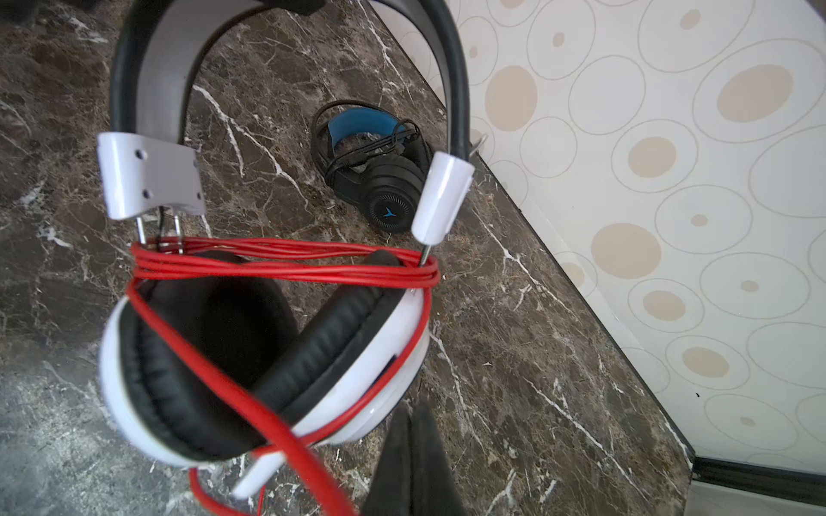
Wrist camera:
In the photo, the black headphones at (383, 190) is found to the left of the gripper.
The black headphones at (383, 190) appears at a camera distance of 14 inches.
